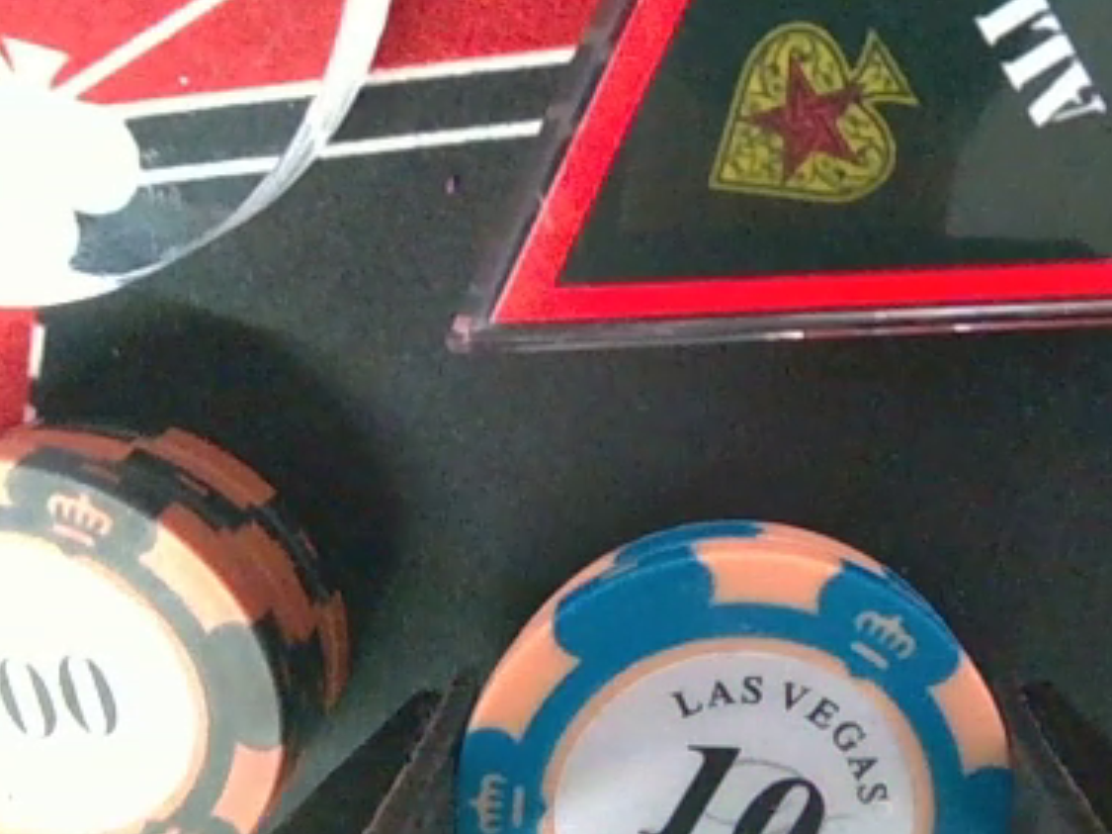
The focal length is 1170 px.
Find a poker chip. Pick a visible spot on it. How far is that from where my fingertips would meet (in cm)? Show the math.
Where the fingertips would meet: pixel (730, 749), depth ≈ 9.6 cm
Poker chip: pixel (739, 773), depth ≈ 8.0 cm
Forward = object depth - fingertip depth = 8.0 - 9.6 = -1.6 cm
Right of the fingertips ≈ 0.0 cm
Down from the fingertips ≈ -0.4 cm
Total distance = sqrt(forward^2 + right^2 + down^2) = sqrt((-1.6)^2 + 0.0^2 + (-0.4)^2) = 1.6 cm
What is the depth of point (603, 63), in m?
0.076
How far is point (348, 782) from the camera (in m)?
0.073
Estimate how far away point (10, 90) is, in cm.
8.5
